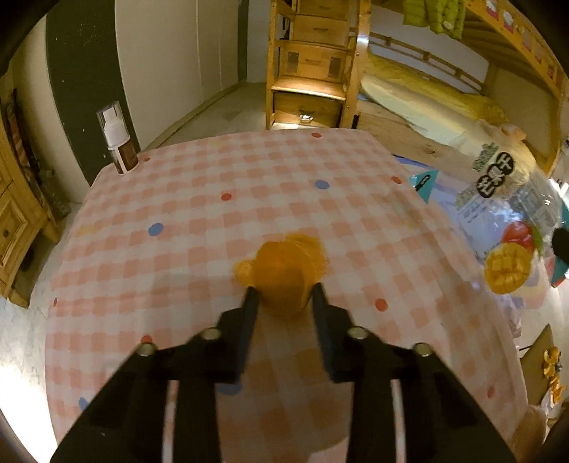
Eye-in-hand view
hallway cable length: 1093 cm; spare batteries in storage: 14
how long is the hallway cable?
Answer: the hallway cable is 1093 cm long.
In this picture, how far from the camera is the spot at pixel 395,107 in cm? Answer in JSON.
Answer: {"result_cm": 87.3}
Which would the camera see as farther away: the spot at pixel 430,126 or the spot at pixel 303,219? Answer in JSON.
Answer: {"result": "spot at pixel 430,126"}
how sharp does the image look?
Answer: a bit soft and blurry
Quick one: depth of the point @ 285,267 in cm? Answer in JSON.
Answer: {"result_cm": 11.6}
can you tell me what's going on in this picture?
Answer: a dark two-fingered gripper is reaching over a table with a pale striped cloth toward a small orange-brown object, with shiny plastic packaging off to the right and wooden furniture behind.
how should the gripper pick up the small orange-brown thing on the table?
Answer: gently, with a light pinch
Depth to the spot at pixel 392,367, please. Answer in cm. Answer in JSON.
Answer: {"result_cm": 5.8}
